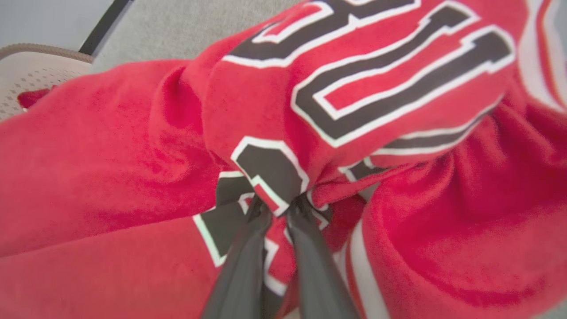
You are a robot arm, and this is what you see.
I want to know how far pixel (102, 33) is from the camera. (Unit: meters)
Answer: 0.516
